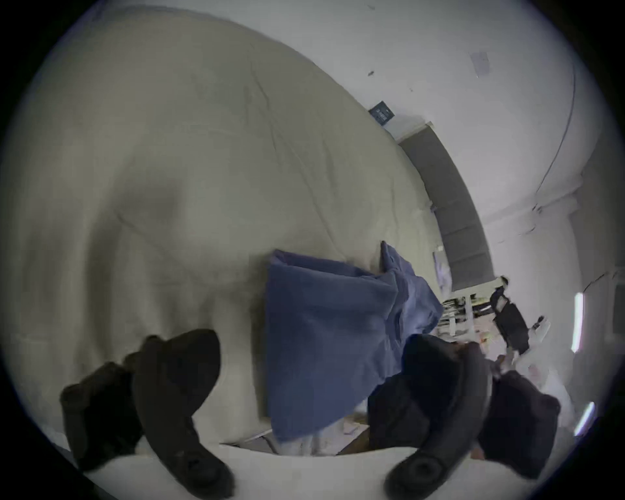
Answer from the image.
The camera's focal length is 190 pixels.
Determine whether the spot at column 249, row 173 is located at a distance greater than 8 cm from the camera. Reply YES or NO. YES
Is the spot at column 222, row 290 located more distant from the camera compared to the spot at column 242, row 193? Reply YES or NO. NO
Which has the larger depth value, the spot at column 314, row 169 or the spot at column 181, row 269? the spot at column 314, row 169
is the camera less than 40 cm away from the spot at column 413, row 174
Reply YES or NO. NO
From this vantage point, how far off is the spot at column 229, row 373? 9.7 cm
